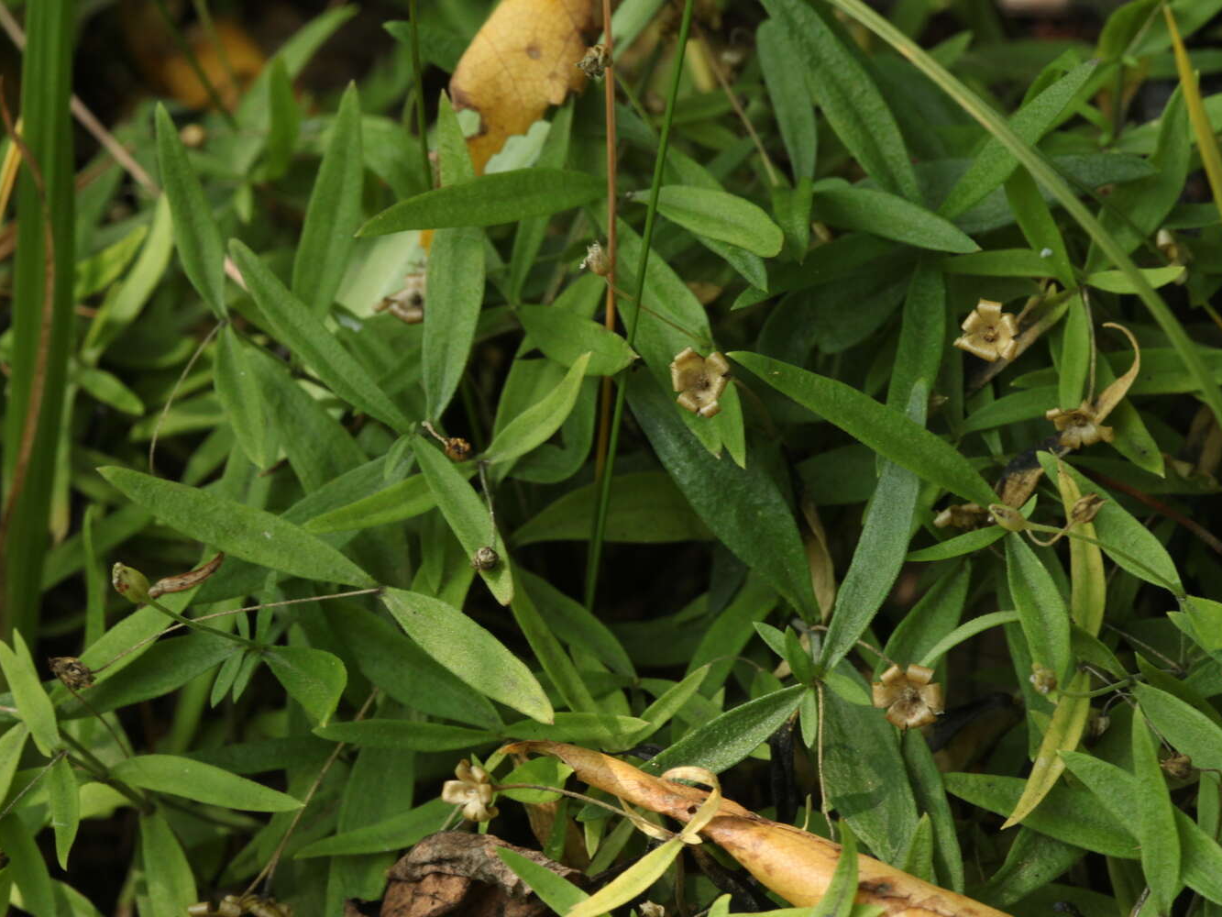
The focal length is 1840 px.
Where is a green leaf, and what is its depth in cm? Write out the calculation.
Position in the image: (237, 528)
Edge pixels: (100, 471), (374, 584)
Size in the image = √((374 − 100)² + (584 − 471)²) = 296 px
Physical size ≈ 3.2 cm
Distance from the camera = focal length × physical size ÷ size in the image = 1840 × 3.2 ÷ 296 = 19.9 cm
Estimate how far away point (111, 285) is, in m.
0.248
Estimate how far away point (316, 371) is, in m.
0.203
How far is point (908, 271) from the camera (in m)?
0.213
